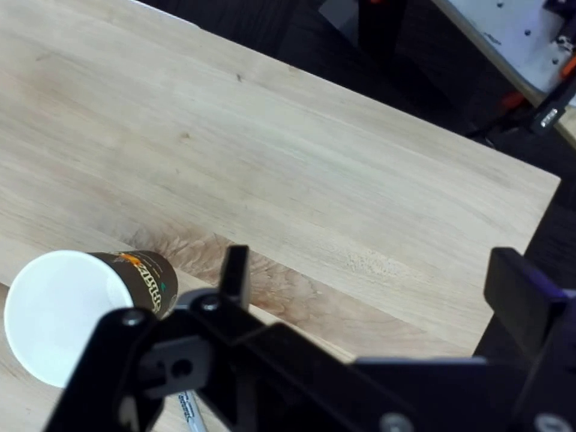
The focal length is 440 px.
between point <317, 404> and point <35, 36> which is further from camera
[a] point <35, 36> [b] point <317, 404>
[a]
Could you estimate how far point <526, 154> is from the camera?
[a] 1.217 meters [b] 0.614 meters [c] 2.411 meters [d] 0.310 meters
[a]
I need to know which of point <573, 348> and point <318, 42> is farther from the camera.
[a] point <318, 42> [b] point <573, 348>
[a]
What distance separates point <275, 311> from point <317, 404>?
[a] 0.300 meters [b] 0.629 meters [c] 1.317 meters [d] 0.143 meters
[a]
What's the as-the-crow-flies distance from point <49, 177> to point <526, 154>?
[a] 1.736 meters [b] 1.206 meters
[b]
I want to know how far point <35, 36> is from point <573, 348>.
[a] 1.716 meters [b] 0.879 meters [c] 0.450 meters [d] 3.351 meters
[c]
